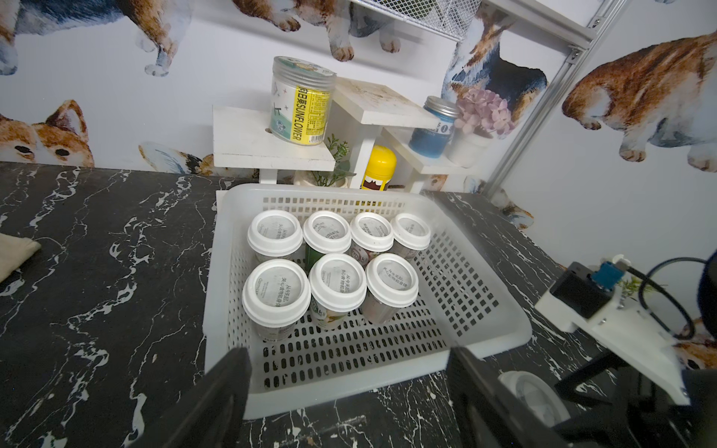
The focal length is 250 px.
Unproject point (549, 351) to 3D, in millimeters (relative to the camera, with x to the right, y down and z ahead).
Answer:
(326, 204, 412)

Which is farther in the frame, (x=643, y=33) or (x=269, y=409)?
(x=643, y=33)

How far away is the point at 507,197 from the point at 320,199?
66.8cm

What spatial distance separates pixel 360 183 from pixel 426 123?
15.4 centimetres

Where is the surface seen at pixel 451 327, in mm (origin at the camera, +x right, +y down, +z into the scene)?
(151, 152, 375)

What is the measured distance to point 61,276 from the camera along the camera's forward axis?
29.8 cm

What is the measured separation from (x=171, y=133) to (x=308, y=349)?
446mm

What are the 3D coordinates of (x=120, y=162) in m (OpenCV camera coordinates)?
(-0.437, -0.099, 0.474)

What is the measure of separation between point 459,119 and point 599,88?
44.4 cm

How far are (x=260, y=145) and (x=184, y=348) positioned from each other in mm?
235

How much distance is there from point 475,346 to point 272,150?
310 mm

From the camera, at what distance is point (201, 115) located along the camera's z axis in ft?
1.538

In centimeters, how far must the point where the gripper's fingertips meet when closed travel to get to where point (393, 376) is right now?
13.9

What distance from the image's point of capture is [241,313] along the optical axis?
266 millimetres

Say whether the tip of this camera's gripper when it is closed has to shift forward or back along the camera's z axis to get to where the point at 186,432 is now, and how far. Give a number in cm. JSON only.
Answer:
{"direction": "back", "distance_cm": 3.5}

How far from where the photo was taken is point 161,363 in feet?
0.856

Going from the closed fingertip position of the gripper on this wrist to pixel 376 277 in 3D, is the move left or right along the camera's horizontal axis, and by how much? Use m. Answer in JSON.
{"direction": "right", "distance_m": 0.031}

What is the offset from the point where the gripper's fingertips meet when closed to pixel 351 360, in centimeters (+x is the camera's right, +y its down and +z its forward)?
(0.0, 11.4, 21.4)

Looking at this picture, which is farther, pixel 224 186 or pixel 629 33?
pixel 629 33

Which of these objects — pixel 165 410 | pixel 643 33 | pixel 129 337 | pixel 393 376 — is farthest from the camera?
pixel 643 33

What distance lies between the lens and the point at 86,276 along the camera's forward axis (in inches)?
11.98

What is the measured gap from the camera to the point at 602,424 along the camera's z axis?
20.1cm

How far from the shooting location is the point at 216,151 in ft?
0.929

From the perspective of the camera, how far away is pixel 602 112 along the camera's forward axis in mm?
580

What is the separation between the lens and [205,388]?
72 millimetres

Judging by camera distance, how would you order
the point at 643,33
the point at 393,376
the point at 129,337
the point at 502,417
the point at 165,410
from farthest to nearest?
the point at 643,33, the point at 129,337, the point at 165,410, the point at 393,376, the point at 502,417

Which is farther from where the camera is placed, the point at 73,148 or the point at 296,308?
the point at 73,148
